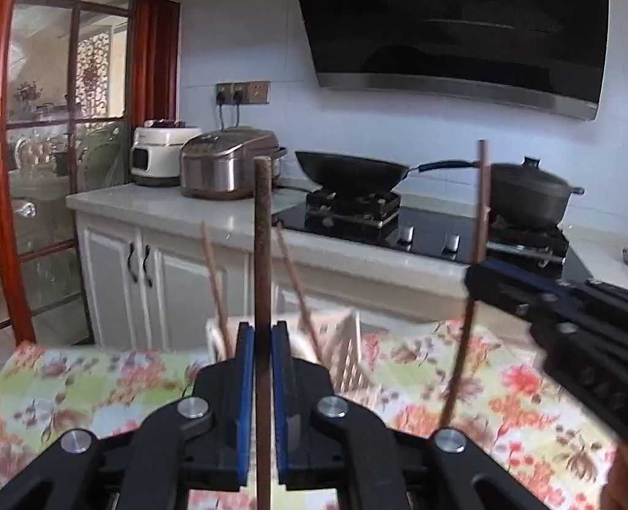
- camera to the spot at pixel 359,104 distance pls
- About 121.3 centimetres
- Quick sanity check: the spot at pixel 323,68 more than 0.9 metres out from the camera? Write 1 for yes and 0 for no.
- 1
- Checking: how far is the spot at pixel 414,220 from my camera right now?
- About 99.6 centimetres
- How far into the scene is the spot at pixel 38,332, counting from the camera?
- About 121.8 centimetres
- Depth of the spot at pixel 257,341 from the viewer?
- About 11.9 centimetres
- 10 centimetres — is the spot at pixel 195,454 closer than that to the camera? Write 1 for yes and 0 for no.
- 1
